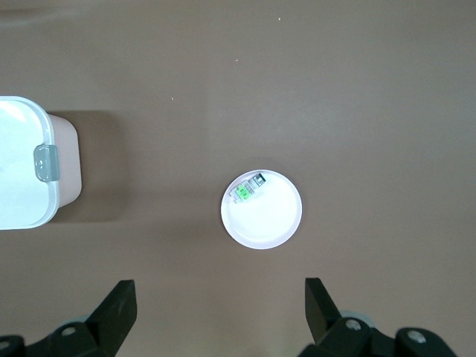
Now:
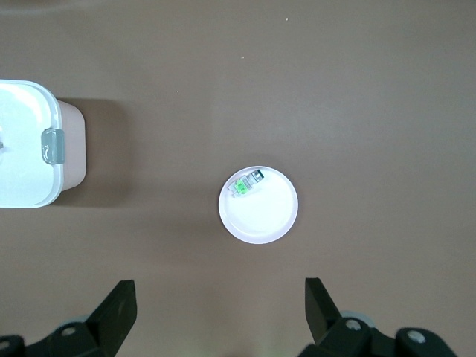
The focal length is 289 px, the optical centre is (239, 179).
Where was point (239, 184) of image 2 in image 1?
[240, 190]
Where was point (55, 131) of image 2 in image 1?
[48, 147]
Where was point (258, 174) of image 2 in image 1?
[260, 178]
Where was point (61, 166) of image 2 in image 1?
[56, 183]
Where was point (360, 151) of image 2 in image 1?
[361, 149]
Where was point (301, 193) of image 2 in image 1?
[304, 195]
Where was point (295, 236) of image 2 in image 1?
[300, 239]
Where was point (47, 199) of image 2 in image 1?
[44, 218]
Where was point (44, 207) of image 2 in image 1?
[42, 227]
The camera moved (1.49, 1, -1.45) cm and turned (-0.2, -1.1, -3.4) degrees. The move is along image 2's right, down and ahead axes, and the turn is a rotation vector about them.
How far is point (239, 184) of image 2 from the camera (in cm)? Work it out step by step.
In image 1: (240, 190)
Lens distortion: small
Without the rotation = (240, 190) rotated by (0.2, 1.1, 3.4) degrees = (245, 189)
Disparity in x = 245 - 239 = 6 px, too small to triangulate
Depth ~ 65.4 cm
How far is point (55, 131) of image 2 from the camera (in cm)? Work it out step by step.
In image 1: (48, 147)
Lens distortion: small
Without the rotation = (48, 147) rotated by (0.2, 1.1, 3.4) degrees = (58, 135)
Disparity in y = 135 - 131 = 4 px, too small to triangulate
Depth ~ 52.8 cm
